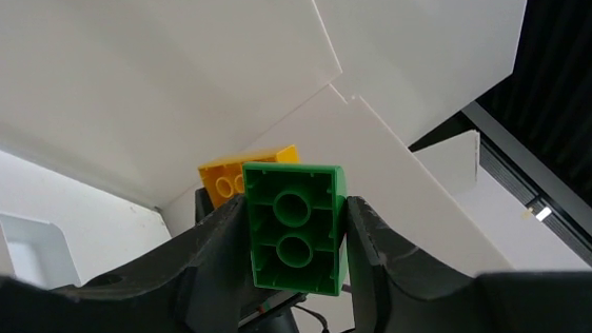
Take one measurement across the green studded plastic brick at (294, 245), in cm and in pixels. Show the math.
Actual size ≈ 4.3 cm
Edge pixels: (294, 164), (294, 291)
Size in the image = 291 - 164 = 127 px
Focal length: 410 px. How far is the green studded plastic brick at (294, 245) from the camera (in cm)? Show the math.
Depth = focal length × actual size / size in the image = 410 × 4.3 / 127 = 13.9 cm
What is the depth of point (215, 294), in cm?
9.0
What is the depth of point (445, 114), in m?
1.497
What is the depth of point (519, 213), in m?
1.926
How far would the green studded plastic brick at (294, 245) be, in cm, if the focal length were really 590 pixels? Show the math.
Depth = focal length × actual size / size in the image = 590 × 4.3 / 127 = 20.0 cm
